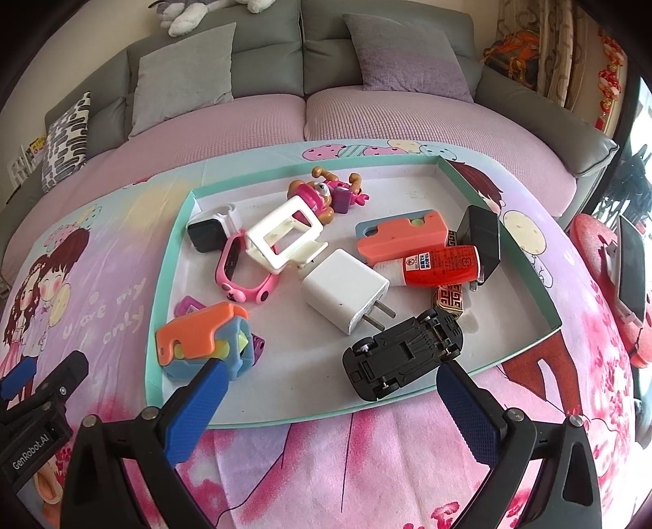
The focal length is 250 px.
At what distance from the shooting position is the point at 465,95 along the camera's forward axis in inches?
22.88

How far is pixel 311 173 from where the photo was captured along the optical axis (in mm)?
247

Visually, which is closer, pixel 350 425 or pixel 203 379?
pixel 203 379

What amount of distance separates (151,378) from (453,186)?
1.071 ft

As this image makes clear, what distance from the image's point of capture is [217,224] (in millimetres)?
189

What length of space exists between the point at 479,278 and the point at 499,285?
4.5 cm

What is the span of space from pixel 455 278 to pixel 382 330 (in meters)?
0.06

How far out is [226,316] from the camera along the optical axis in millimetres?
134

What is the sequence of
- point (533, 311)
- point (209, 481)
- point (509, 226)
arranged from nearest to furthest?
1. point (209, 481)
2. point (533, 311)
3. point (509, 226)

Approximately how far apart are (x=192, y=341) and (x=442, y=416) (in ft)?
0.53

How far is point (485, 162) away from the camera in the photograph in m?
0.31

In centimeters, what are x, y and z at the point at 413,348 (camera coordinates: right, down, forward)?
(4.7, 3.5, 13.3)

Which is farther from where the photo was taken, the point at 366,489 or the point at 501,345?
the point at 501,345

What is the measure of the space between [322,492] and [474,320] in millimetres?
156

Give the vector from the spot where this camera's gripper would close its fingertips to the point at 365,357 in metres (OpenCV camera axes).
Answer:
(0.018, 0.002, 0.002)

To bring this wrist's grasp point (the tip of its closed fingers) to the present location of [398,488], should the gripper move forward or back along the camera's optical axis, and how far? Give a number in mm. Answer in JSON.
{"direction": "back", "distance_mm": 21}

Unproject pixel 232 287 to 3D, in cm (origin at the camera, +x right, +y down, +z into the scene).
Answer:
(-7.0, 0.0, 16.9)

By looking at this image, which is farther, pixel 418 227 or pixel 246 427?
pixel 418 227

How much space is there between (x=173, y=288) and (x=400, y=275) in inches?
6.99

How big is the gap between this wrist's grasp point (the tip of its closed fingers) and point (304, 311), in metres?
0.05

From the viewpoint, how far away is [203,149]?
1.245 ft

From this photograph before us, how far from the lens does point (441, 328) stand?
0.14 meters

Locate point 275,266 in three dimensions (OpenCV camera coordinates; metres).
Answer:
(-0.036, -0.014, 0.164)

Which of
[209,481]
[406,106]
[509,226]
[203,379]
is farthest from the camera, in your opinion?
[406,106]

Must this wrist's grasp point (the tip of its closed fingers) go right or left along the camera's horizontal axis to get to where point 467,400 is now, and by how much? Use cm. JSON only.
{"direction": "right", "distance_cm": 5.0}

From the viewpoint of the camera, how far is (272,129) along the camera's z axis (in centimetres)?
41.6

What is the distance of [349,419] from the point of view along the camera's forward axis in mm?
135
